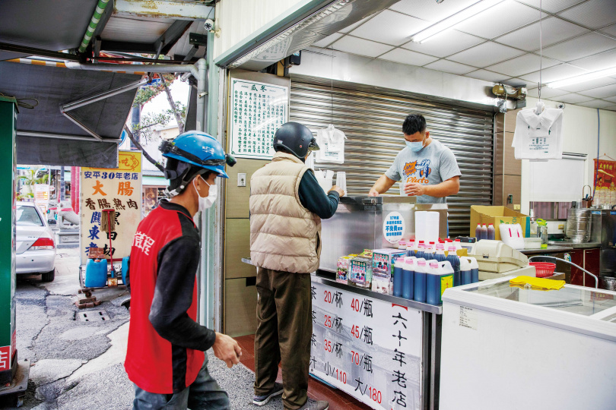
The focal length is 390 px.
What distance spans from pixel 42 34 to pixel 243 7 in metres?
2.31

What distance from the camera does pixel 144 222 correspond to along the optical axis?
152 cm

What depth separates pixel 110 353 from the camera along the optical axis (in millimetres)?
3857

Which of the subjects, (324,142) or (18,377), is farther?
(324,142)

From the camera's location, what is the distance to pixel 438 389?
2.23 meters

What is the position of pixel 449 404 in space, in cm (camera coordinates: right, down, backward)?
(73, 103, -200)

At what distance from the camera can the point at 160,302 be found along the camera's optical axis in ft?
4.28

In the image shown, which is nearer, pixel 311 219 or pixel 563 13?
pixel 311 219

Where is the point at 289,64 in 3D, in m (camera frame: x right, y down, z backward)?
(-0.21, -1.59, -4.38)

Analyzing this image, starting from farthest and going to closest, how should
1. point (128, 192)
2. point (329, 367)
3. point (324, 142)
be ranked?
point (128, 192), point (324, 142), point (329, 367)

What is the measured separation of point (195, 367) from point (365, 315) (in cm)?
140

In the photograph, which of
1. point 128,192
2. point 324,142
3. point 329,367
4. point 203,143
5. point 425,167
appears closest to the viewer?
point 203,143

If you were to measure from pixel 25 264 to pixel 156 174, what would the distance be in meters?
17.1

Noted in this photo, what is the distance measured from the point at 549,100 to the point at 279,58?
613 centimetres

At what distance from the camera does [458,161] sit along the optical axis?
21.6 ft

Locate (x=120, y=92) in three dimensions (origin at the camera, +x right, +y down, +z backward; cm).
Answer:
(-278, -168, -575)

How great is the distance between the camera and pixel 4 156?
2.88 metres

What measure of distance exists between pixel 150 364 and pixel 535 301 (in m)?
1.71

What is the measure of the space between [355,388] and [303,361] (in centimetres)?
46

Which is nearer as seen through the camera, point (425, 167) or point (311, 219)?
point (311, 219)

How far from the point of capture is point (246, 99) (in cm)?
411

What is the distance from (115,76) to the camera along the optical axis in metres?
5.38

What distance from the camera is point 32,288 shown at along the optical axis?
22.5ft
